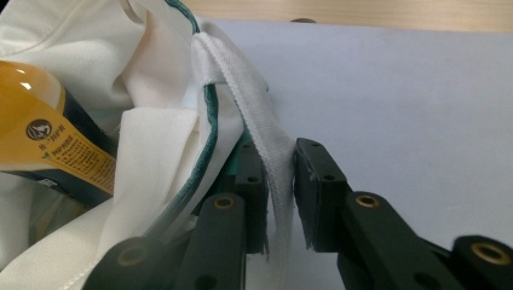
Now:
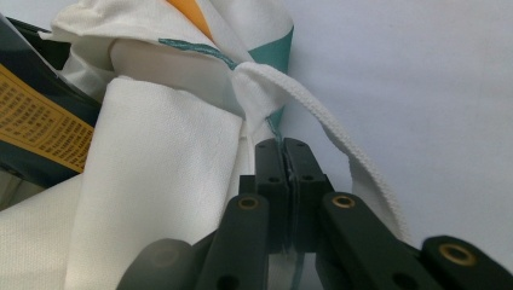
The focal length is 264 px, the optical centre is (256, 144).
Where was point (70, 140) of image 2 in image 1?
[108, 173]
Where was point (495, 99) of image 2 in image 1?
[408, 135]
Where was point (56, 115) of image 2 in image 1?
[100, 156]
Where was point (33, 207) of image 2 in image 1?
[82, 218]
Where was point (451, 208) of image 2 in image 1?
hidden
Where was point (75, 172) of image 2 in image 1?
[109, 195]
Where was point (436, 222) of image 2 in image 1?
hidden
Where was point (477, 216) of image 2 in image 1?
hidden
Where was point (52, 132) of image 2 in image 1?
[98, 167]
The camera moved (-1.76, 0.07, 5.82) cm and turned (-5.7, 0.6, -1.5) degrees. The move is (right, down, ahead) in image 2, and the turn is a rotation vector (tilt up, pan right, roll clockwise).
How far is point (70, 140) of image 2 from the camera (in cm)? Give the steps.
Same point in image 1: (108, 173)
Lens distortion: small
Corrected for the turn = (108, 173) rotated by (5.7, -0.6, 1.5) degrees = (105, 143)
Shift in x = 105 - 70 = 35 px
Pixels from centre = 105 - 256 = -151 px
Depth = (focal length × move right - pixels from centre × move ahead) / shift = (264 × (-1.76) - (-151) × 5.82) / 35 = (-464.64 - (-878.82)) / 35 = 414.18 / 35 = 11.8 cm
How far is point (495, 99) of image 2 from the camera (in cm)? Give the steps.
Same point in image 1: (408, 135)
Lens distortion: small
Corrected for the turn = (408, 135) rotated by (5.7, -0.6, 1.5) degrees = (406, 113)
Shift in x = 406 - 495 = -89 px
Pixels from centre = 406 - 256 = 150 px
Depth = (focal length × move right - pixels from centre × move ahead) / shift = (264 × (-1.76) - 150 × 5.82) / (-89) = (-464.64 - 873) / (-89) = -1337.64 / (-89) = 15.0 cm
